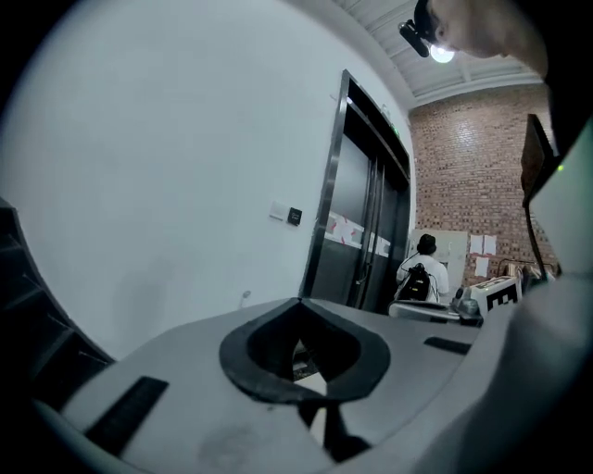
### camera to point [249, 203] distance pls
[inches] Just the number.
24.3

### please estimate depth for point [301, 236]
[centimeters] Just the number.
80.4

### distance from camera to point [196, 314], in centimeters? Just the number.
48.4

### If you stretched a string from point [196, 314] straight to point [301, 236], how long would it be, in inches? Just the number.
25.8

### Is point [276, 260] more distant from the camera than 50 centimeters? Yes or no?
Yes.

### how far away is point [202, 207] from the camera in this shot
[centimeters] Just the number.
49.4

